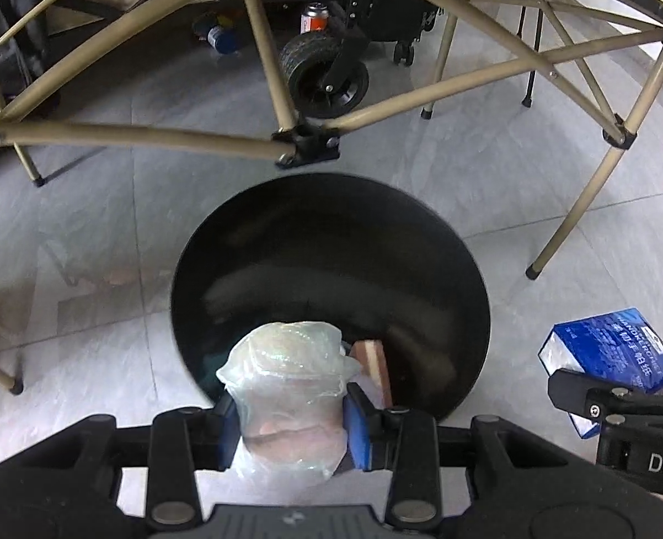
* **foreground pick, the point at (x=445, y=209) vs the point at (x=288, y=166):** the point at (x=288, y=166)
* **farther one between the point at (x=41, y=407) and the point at (x=508, y=27):** the point at (x=508, y=27)
* **the point at (x=175, y=378) distance from lens:** 49.9 cm
